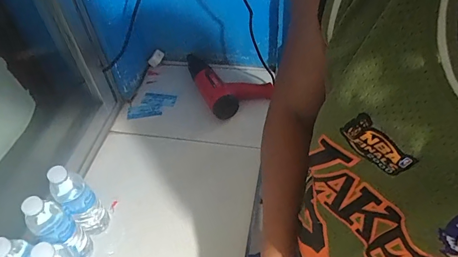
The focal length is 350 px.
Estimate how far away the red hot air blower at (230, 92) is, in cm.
100.9
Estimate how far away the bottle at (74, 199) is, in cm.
69.7
